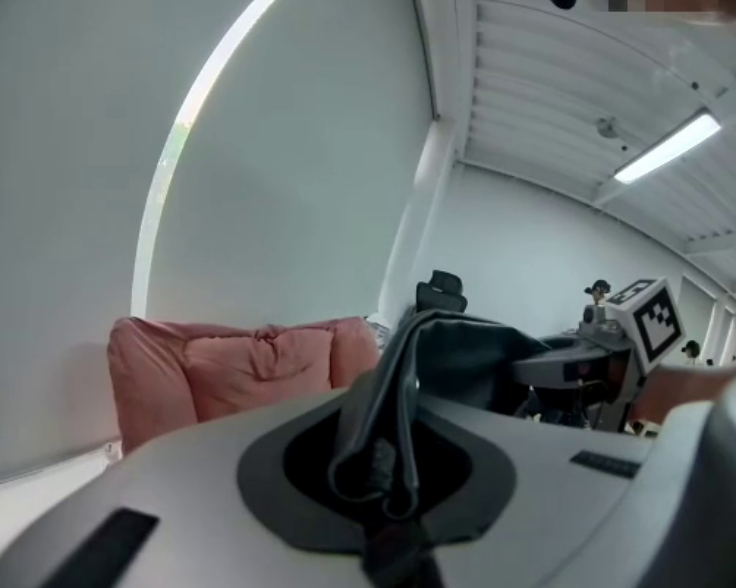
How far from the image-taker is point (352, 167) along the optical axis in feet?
2.822

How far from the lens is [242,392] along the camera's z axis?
0.365m

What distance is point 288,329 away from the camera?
1.777 feet

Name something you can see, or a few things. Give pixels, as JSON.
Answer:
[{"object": "backpack", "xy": [474, 355]}]

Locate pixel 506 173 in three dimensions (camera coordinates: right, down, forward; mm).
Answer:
(1777, -1519, 2325)

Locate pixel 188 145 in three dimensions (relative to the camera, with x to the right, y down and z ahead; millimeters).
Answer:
(-342, -277, 297)

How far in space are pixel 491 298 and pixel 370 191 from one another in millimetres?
2194

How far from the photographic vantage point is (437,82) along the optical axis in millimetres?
1252

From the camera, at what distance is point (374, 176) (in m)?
1.082

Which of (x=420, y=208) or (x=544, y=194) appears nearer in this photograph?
(x=420, y=208)

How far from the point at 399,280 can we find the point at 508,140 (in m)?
2.132

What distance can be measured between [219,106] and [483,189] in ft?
9.754

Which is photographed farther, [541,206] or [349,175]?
[541,206]

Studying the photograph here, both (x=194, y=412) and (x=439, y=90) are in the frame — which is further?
(x=439, y=90)

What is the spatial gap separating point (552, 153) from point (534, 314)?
77.23 inches

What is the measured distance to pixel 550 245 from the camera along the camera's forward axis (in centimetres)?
231.8

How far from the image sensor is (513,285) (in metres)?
2.474

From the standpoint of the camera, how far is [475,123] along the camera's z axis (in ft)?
6.358
